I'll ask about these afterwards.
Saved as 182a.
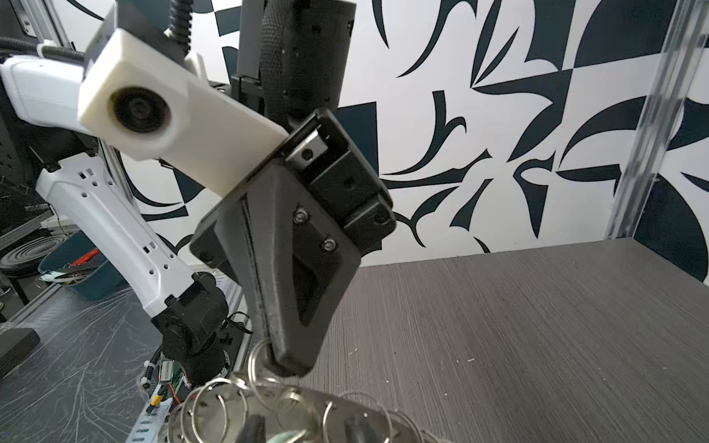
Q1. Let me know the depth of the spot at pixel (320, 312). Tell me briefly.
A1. Somewhere near 5.1 inches.

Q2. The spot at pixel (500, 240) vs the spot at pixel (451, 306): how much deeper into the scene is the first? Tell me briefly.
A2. 8.0 inches more distance.

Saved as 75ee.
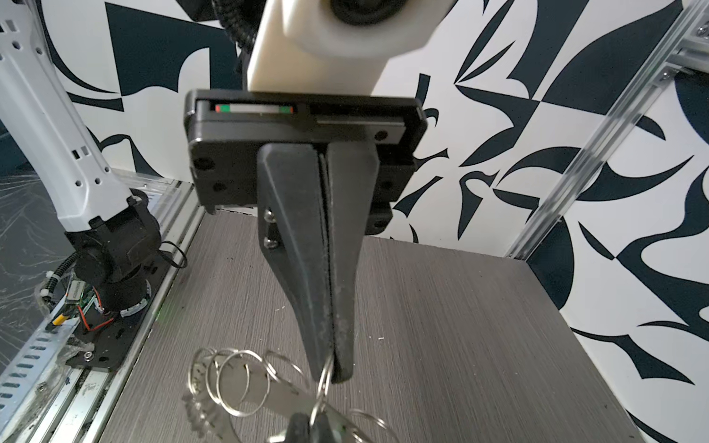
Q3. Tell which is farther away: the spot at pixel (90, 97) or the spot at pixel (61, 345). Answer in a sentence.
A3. The spot at pixel (90, 97) is the farther one.

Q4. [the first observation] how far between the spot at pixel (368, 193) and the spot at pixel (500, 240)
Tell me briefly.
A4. 26.2 inches

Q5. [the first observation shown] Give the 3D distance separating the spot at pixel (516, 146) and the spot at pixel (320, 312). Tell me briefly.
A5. Around 25.5 inches, point to point.

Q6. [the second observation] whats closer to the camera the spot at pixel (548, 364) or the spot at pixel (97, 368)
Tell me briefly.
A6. Looks like the spot at pixel (97, 368).

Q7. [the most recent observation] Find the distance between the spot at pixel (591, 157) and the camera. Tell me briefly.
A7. Roughly 27.4 inches.

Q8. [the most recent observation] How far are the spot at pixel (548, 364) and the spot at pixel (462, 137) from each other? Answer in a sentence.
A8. I'd say 16.0 inches.

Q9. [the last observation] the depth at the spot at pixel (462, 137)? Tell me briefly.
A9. Looks like 26.6 inches.

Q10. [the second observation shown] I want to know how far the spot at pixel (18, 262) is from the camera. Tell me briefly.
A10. 15.6 inches from the camera.

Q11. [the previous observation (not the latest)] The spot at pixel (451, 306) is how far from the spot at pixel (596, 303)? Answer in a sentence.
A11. I'd say 8.2 inches.

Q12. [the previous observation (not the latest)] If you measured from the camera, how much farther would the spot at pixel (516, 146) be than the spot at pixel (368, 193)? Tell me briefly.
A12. Around 19.8 inches deeper.

